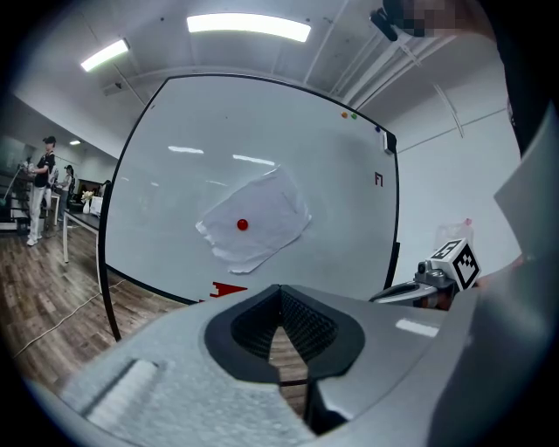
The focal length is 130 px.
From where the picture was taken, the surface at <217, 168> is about 364 millimetres away.
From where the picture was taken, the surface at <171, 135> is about 335 millimetres away.
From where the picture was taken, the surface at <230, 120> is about 372 millimetres away.
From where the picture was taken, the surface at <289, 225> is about 384 millimetres away.
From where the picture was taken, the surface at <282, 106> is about 406 millimetres away.
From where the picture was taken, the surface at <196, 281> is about 345 millimetres away.
